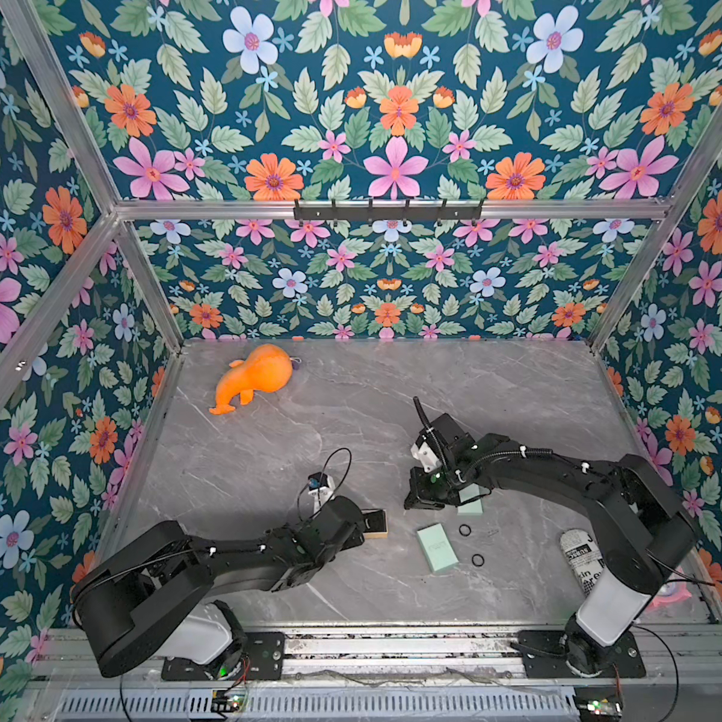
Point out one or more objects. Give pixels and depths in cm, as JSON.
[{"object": "orange plush toy", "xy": [268, 368], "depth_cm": 108.3}]
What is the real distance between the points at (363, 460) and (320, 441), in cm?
11.0
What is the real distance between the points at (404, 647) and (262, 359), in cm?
67.7
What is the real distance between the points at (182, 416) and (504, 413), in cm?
79.2
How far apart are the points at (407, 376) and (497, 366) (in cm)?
24.6
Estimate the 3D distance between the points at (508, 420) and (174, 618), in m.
0.843
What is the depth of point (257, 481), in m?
0.968
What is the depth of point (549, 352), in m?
1.207
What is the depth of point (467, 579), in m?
0.838
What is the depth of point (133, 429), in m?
1.075
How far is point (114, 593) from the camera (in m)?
0.446
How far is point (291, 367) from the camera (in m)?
1.109
